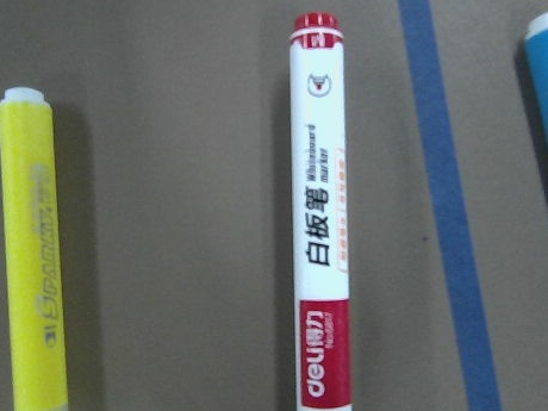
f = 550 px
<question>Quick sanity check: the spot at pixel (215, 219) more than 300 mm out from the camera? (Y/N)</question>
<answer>N</answer>
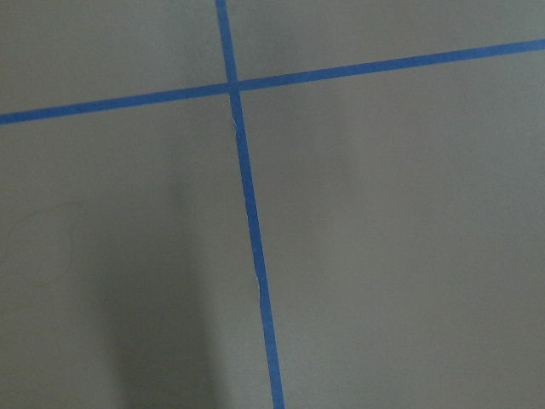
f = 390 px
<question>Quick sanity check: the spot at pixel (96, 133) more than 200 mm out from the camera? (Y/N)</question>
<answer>Y</answer>
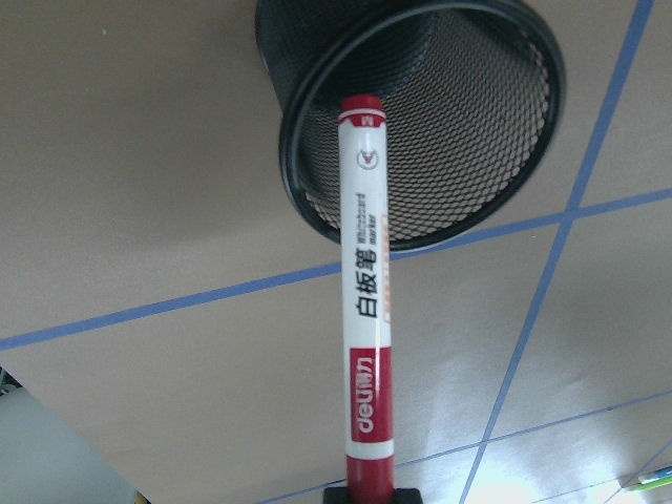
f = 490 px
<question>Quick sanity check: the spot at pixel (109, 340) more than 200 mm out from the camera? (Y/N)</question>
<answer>Y</answer>
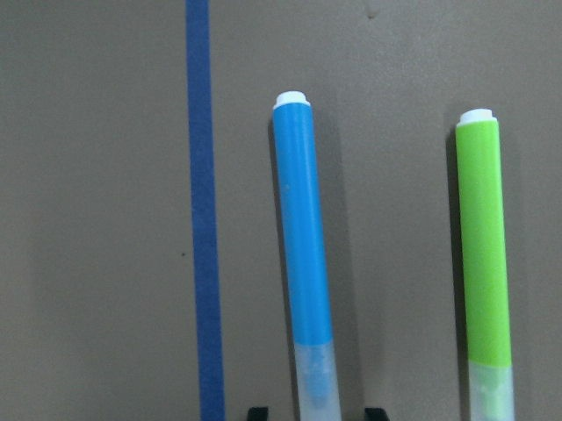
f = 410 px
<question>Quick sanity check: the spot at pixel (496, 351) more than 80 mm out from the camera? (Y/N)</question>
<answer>Y</answer>
